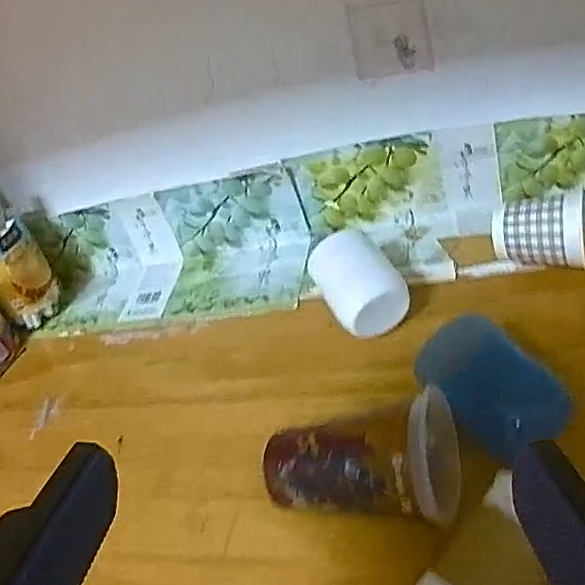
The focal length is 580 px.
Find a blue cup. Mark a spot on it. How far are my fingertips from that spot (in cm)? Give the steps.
Where the fingertips would meet: pixel (321, 450), depth ≈ 12.9 cm
Blue cup: pixel (509, 405), depth ≈ 35.5 cm
Forward = object depth − fingertip depth = 35.5 − 12.9 = 22.6 cm
Right of the fingertips ≈ 12.3 cm
Down from the fingertips ≈ 3.7 cm
Distance = √(forward² + right² + down²) = √(22.6² + 12.3² + 3.7²) = 26.0 cm
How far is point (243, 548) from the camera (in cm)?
37.5
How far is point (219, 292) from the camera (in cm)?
60.9
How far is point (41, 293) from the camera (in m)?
0.642
